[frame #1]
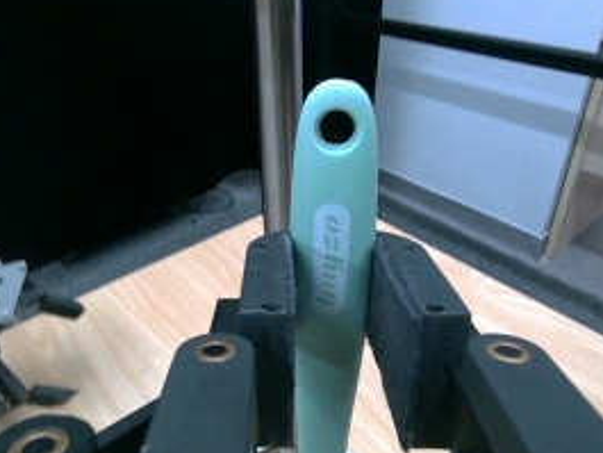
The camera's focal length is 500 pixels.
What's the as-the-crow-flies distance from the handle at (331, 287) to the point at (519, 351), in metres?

0.04 m

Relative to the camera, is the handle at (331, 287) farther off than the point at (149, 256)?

no

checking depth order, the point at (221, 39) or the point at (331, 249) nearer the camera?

the point at (331, 249)

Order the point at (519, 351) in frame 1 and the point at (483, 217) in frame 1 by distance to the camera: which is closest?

the point at (519, 351) in frame 1

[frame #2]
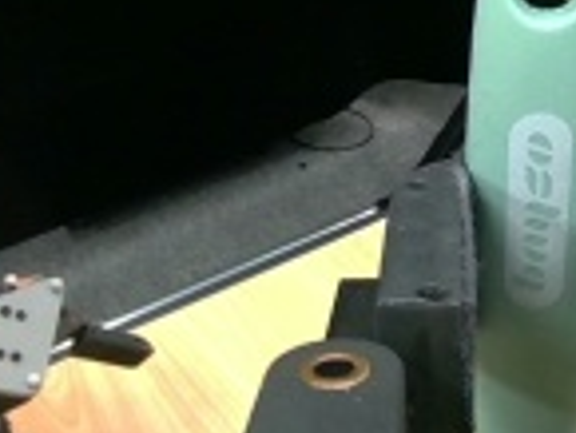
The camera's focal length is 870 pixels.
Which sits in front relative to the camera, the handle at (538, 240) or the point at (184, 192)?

the handle at (538, 240)

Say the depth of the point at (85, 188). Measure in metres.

1.66 m

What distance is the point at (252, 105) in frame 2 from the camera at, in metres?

1.78 m

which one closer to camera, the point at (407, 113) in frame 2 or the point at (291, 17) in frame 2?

the point at (291, 17) in frame 2

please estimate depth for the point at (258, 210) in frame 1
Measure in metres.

1.91 m

